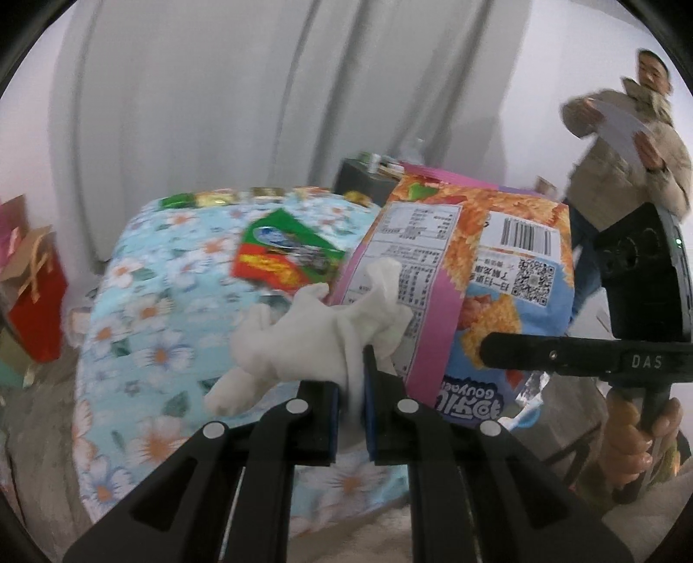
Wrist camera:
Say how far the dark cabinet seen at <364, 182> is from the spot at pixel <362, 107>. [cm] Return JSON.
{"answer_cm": 42.0}

